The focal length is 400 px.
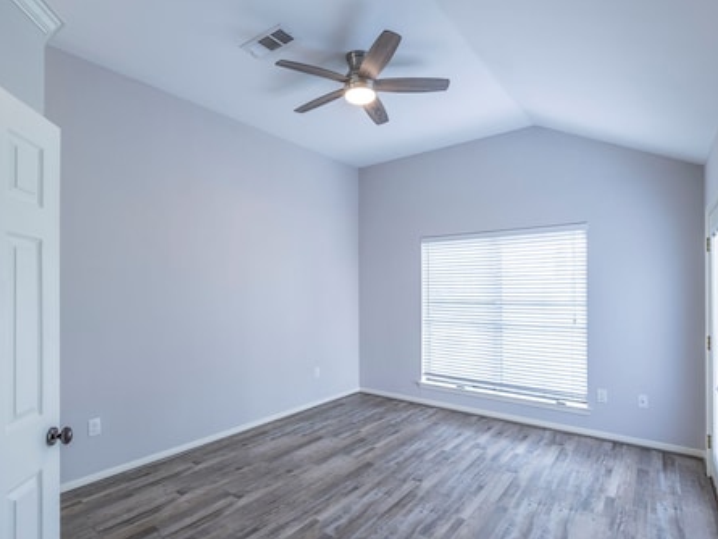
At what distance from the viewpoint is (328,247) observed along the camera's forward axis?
16.5 feet

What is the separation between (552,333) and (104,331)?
13.1ft

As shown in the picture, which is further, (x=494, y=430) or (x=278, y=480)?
(x=494, y=430)

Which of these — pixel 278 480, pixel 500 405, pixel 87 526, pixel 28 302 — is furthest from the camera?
pixel 500 405

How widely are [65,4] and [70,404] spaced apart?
2503 mm

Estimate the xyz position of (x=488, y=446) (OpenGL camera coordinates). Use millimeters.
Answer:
(1158, -1595, -3531)

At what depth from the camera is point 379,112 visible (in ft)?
9.96

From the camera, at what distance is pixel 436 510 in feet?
8.17

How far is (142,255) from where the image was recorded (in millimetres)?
3207

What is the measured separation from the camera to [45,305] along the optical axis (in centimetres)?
147

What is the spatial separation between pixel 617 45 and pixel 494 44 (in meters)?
0.71

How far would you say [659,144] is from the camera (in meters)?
3.24

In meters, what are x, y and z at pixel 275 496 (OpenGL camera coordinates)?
(-0.57, -1.54, -2.65)

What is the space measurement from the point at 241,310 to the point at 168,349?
2.59ft

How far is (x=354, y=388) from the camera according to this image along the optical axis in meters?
5.31

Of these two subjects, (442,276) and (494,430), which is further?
(442,276)

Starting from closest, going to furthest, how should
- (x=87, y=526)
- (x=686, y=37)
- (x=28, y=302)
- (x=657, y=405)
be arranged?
1. (x=28, y=302)
2. (x=686, y=37)
3. (x=87, y=526)
4. (x=657, y=405)

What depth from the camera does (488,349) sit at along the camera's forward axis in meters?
4.45

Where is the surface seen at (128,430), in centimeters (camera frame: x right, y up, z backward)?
(-178, -125, -304)

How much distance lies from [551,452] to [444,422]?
1.10m

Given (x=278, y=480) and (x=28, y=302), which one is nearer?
(x=28, y=302)

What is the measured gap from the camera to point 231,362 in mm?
3808

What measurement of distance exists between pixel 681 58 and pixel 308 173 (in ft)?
11.5
